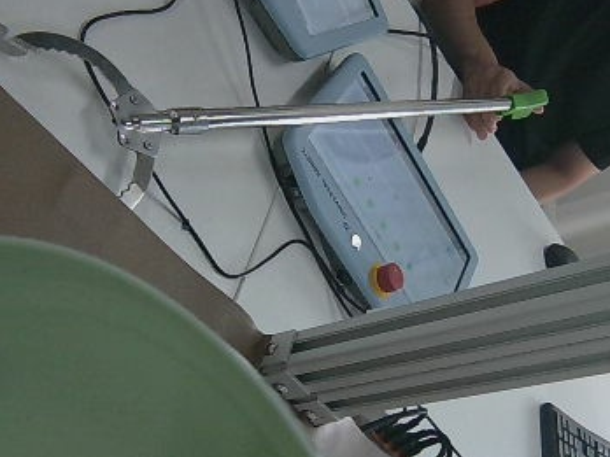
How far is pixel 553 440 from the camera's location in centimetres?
108.8

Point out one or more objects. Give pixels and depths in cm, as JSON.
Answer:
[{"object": "metal reaching stick", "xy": [318, 116], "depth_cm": 76.9}, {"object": "operator", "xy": [598, 9], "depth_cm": 135.8}]

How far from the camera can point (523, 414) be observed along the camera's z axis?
106.8 cm

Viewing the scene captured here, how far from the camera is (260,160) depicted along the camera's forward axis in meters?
0.765

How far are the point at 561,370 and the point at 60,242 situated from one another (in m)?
0.276

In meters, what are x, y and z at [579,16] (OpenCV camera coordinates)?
(0.457, -0.353, 1.365)

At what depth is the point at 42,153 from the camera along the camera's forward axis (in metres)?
0.439

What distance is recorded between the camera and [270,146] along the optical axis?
778 millimetres

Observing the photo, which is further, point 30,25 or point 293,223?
point 293,223

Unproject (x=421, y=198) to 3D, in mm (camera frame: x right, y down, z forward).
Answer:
(133, -34, 927)

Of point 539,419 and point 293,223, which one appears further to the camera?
point 539,419

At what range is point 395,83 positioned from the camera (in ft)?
3.348

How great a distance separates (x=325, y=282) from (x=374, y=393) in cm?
29.8

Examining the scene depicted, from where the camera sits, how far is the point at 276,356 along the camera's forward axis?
0.512m

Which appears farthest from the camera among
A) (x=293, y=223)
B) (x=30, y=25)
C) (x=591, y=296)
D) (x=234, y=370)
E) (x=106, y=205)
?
(x=293, y=223)

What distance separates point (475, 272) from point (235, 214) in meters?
0.439

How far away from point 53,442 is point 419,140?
83.1 centimetres

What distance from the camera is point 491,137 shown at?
1219mm
